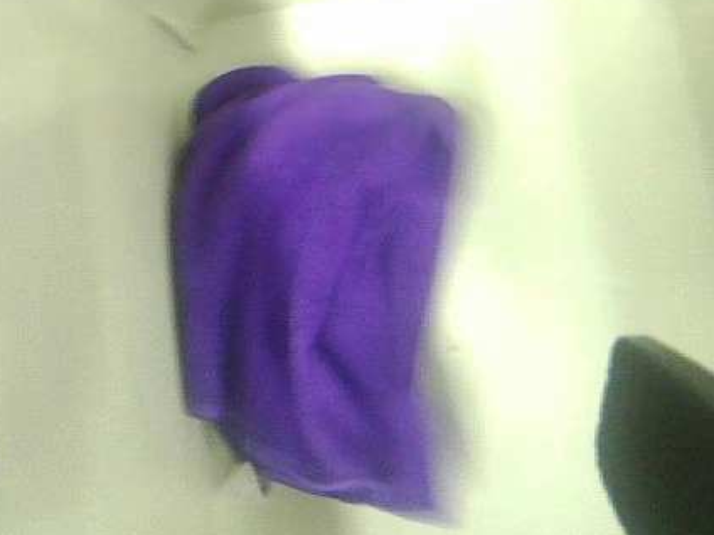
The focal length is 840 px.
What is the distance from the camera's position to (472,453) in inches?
13.96

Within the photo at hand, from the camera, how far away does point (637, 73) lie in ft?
1.194

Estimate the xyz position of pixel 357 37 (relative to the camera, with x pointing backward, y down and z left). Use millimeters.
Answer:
(-369, -102, -1)

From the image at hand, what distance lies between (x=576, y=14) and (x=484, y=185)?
0.085m

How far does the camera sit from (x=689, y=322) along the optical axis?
35.6 cm

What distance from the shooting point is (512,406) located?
356 millimetres

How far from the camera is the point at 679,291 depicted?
0.357 metres

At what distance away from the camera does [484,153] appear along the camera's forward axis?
364 mm

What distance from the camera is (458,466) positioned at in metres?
0.354

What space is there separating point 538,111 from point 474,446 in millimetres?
142

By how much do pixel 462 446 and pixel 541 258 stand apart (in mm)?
84

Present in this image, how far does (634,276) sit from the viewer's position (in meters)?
0.359

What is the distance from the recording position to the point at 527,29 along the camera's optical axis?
367 millimetres

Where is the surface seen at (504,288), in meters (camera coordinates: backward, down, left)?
(-0.360, 0.008, -0.061)

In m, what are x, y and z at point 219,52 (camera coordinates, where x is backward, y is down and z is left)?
(-0.368, -0.096, 0.061)

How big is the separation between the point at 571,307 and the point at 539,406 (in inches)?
1.67

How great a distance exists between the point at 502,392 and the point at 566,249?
65mm

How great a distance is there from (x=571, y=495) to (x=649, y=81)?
0.172m
